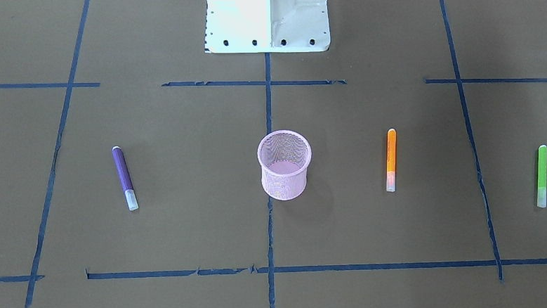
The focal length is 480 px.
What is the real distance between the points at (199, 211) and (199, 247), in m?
0.072
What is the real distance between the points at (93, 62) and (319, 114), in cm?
48.0
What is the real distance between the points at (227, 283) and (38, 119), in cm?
49.8
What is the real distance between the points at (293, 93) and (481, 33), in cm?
45.3
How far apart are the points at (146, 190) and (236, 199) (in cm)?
16.6
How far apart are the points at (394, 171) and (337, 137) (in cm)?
13.0
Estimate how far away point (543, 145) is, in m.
0.963
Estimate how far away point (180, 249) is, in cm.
84.2
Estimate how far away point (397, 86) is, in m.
1.008
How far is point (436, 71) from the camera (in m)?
1.026
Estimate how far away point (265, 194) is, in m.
0.891
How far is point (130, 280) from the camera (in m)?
0.815
